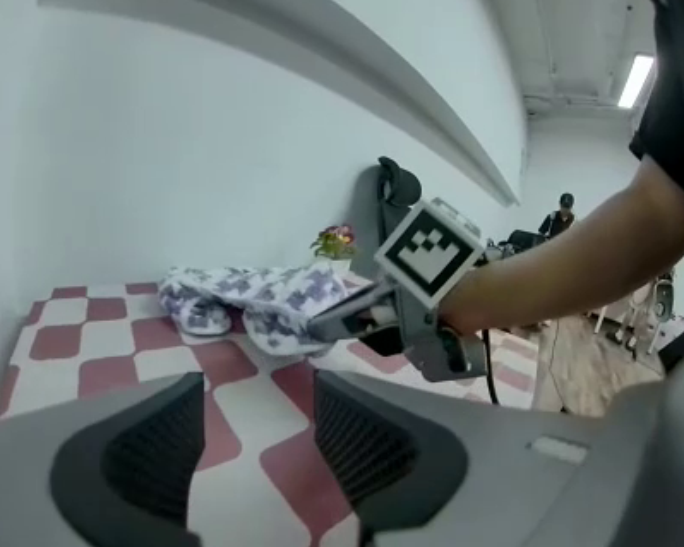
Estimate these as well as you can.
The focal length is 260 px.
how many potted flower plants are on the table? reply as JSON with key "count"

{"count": 1}

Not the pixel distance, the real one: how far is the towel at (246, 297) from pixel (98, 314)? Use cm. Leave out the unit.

23.7

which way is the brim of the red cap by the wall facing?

The cap is black, not red.

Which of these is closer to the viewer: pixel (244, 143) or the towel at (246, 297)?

towel at (246, 297)

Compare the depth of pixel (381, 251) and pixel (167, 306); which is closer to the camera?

pixel (381, 251)

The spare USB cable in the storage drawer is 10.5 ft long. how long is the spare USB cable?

The spare USB cable is 10.5 ft long.

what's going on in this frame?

A person's arm works a hand-held gripper with a black-and-white marker on it, pinching a patterned cloth on a checkered table, with another gripper's jaws in the foreground.

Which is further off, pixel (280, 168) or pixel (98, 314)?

pixel (280, 168)

